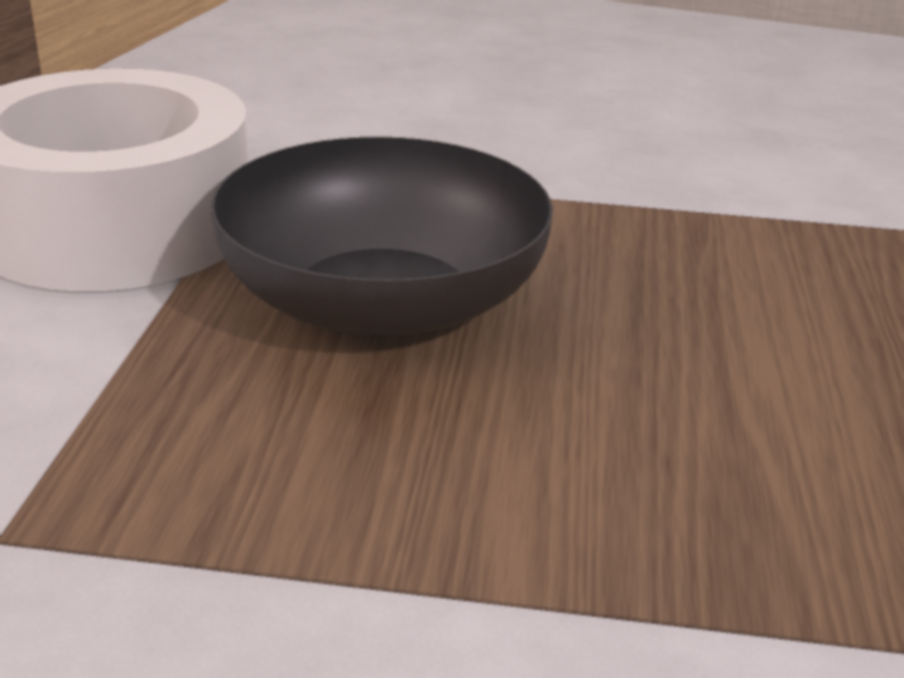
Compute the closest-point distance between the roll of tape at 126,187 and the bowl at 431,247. 0.7 centimetres.
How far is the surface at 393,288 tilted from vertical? 1°.
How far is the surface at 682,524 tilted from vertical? 90°.
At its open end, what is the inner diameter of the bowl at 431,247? 12.0 centimetres.
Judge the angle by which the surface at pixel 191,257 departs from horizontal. 90°.
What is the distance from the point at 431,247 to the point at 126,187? 12.0 centimetres.
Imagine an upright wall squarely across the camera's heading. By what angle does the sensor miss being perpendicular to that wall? 59°.
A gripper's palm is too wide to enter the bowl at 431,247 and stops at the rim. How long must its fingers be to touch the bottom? 3.7 centimetres.
